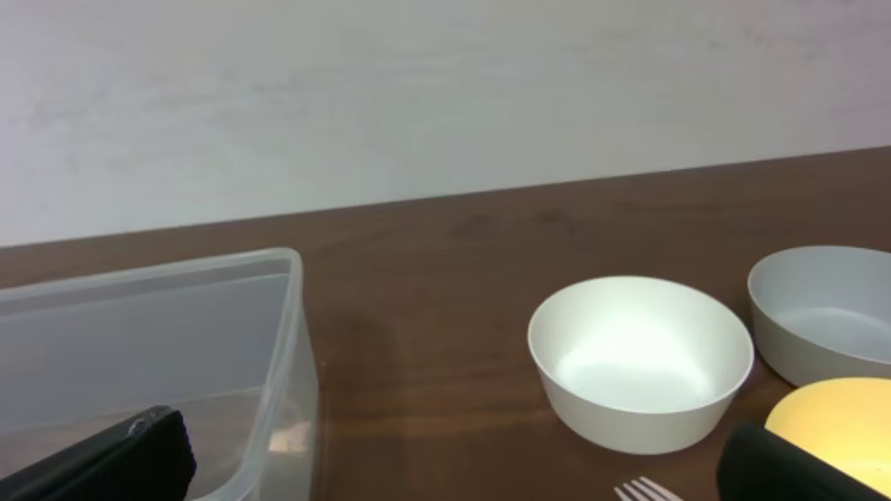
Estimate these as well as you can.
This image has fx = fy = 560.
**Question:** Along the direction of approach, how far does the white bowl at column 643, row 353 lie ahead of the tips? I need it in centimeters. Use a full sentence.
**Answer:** The approach depth from the fingertips to the white bowl at column 643, row 353 is about 22.9 centimeters.

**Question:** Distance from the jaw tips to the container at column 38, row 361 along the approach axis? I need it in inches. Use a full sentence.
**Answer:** Projected onto the approach axis, the distance from the fingertips to the container at column 38, row 361 comes to 7.8 inches.

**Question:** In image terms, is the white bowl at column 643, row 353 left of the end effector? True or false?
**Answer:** False

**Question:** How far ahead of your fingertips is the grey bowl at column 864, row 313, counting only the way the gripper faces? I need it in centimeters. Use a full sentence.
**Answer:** Along where the gripper points, the separation between its tips and the grey bowl at column 864, row 313 is 24.4 centimeters.

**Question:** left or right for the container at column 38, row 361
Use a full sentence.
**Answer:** Relative to my fingers, the container at column 38, row 361 is on my left.

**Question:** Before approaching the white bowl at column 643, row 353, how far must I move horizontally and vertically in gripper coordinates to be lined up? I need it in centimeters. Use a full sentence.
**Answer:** It's 12.6 centimeters right and 13.3 centimeters down in the gripper's frame.

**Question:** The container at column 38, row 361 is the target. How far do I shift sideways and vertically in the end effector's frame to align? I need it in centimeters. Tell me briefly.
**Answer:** It's 24.4 centimeters left and 12.1 centimeters down.

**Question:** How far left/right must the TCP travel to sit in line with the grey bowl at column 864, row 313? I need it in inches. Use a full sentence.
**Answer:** Lining my fingers up with the grey bowl at column 864, row 313 takes a sideways move of 10.8 inches right.

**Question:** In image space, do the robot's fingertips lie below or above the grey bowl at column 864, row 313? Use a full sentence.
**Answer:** In the image, the robot's fingertips are below the grey bowl at column 864, row 313.

